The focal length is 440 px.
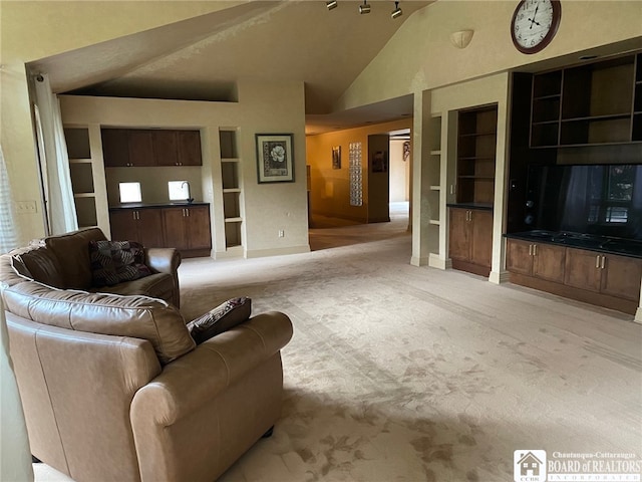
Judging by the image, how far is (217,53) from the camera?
6.03m

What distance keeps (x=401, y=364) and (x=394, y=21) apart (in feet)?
15.6

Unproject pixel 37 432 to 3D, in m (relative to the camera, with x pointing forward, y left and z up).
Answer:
(2.09, 1.34, -0.90)

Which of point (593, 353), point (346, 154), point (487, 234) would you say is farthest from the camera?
point (346, 154)

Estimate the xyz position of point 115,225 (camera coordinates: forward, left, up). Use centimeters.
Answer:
(674, 313, 24)

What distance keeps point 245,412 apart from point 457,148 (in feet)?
16.0

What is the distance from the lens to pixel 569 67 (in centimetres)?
471

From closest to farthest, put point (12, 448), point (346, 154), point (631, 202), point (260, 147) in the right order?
point (12, 448)
point (631, 202)
point (260, 147)
point (346, 154)

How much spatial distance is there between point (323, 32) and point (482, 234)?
3.41 m

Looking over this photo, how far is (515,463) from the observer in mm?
2168

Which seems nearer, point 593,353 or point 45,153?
point 593,353

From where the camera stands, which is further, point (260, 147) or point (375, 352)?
point (260, 147)

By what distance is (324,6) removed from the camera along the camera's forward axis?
536 cm

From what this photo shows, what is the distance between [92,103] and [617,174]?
652 centimetres

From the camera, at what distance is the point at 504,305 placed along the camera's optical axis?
4.49 m

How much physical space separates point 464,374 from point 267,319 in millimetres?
1569

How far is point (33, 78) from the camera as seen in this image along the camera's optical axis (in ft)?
13.9

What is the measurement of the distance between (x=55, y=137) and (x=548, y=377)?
17.6 feet

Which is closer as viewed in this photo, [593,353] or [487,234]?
[593,353]

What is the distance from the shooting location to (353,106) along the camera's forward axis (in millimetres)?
7637

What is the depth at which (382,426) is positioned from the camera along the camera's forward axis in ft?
8.14

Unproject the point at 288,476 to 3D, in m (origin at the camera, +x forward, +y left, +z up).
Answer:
(2.11, 0.16, -1.12)

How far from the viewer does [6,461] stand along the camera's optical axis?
1491 millimetres
